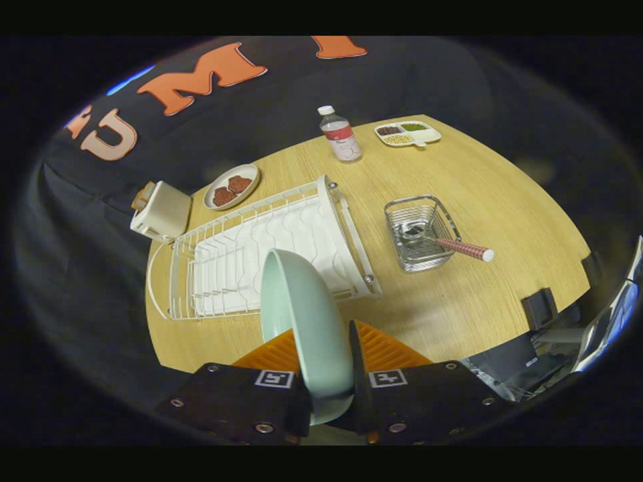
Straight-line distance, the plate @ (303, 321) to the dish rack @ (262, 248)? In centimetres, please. About 36.0 centimetres.
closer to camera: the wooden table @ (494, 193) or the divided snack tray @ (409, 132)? I'd say the wooden table.
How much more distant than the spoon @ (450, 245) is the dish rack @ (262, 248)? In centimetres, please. 21.3 centimetres behind.
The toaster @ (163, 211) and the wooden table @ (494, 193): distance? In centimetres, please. Roughly 81.6 centimetres.
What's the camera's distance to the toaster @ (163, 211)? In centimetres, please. 51.1 centimetres or so.
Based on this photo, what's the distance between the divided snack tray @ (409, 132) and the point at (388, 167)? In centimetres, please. About 14.6 centimetres.
